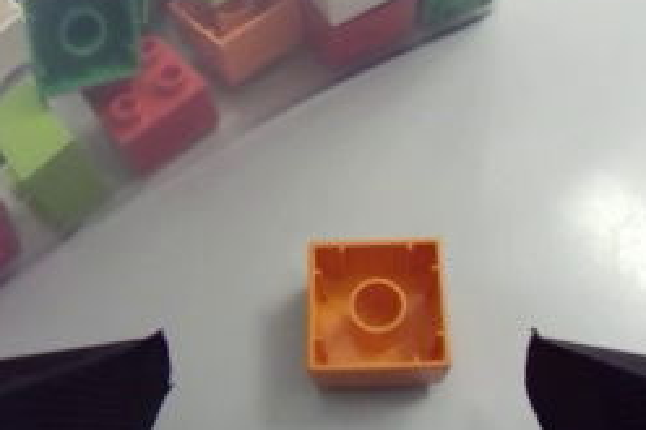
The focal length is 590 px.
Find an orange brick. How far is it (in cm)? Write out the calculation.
Location: (379, 337)
Edge pixels: (308, 314), (444, 314)
Apparent size = 444 − 308 = 136 px
Actual size ≈ 3.2 cm
Depth = focal length × actual size ÷ apparent size = 590 × 3.2 ÷ 136 = 13.9 cm
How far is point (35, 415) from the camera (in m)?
0.062
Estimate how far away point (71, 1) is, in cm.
10.7
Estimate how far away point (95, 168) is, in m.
0.153
